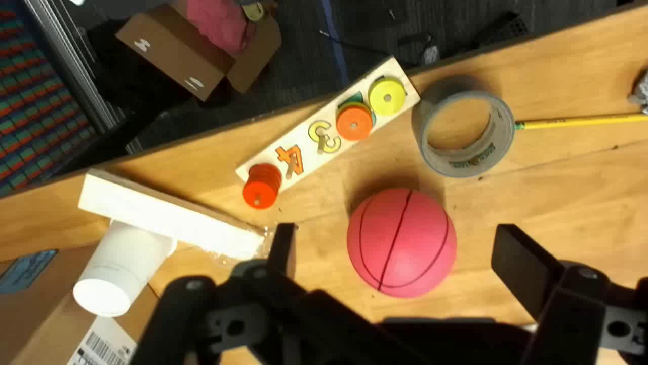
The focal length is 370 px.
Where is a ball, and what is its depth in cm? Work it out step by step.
Position in the image: (401, 244)
Edge pixels: (401, 188), (401, 298)
Size in pixels = 298 - 188 = 110 px
Actual size ≈ 11.5 cm
Distance = focal length × actual size / size in pixels = 370 × 11.5 / 110 = 38.7 cm
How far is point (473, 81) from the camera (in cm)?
36.0
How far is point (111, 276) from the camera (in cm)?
40.5
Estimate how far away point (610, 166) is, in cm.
42.6
